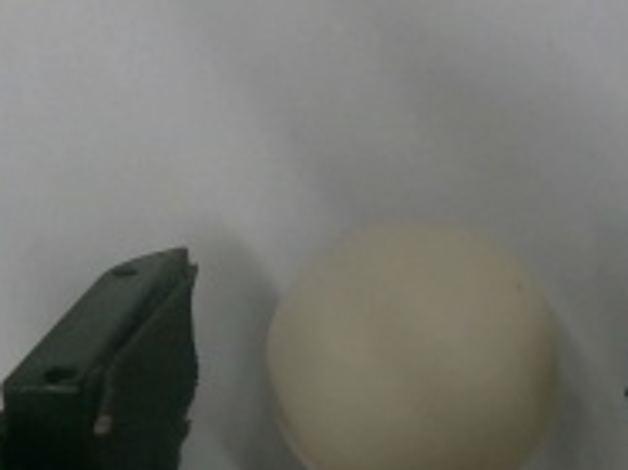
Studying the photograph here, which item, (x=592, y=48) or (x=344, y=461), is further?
(x=592, y=48)

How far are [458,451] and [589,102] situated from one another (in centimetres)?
7.5

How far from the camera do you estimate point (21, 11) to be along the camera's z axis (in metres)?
0.132

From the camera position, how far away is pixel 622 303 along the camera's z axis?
12.8 centimetres

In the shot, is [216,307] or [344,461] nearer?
[344,461]

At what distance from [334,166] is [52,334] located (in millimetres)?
65

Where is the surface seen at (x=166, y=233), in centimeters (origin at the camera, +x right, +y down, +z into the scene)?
(-2.5, 0.0, 12.7)

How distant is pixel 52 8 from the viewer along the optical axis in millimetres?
132

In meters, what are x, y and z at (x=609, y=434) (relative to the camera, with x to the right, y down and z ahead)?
(0.051, 0.035, 0.124)

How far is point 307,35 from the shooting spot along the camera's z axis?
0.439ft

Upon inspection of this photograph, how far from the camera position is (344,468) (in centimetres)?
9.4

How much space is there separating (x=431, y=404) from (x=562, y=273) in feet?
0.168

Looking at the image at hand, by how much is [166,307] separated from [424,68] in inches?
2.82

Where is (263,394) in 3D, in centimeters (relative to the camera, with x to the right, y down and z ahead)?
(-0.8, 2.7, 12.2)

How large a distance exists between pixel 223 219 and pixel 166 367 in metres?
0.045

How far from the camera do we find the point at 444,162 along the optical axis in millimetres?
131

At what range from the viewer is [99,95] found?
130 millimetres

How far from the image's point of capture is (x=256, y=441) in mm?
121

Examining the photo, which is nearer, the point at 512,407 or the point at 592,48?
the point at 512,407

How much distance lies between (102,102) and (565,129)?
83 millimetres

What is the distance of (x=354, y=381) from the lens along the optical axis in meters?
0.090
